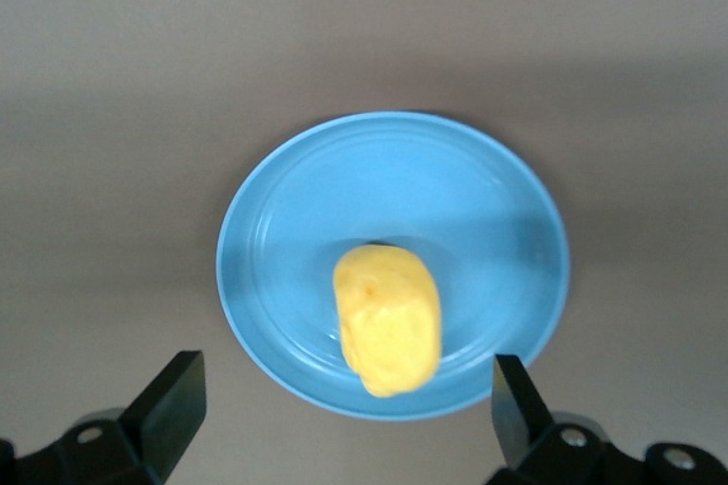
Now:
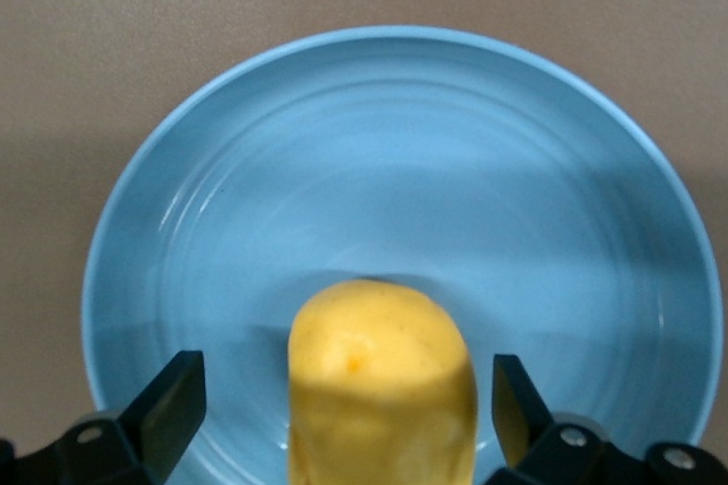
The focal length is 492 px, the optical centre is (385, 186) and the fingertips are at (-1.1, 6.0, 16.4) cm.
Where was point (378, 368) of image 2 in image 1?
[382, 292]
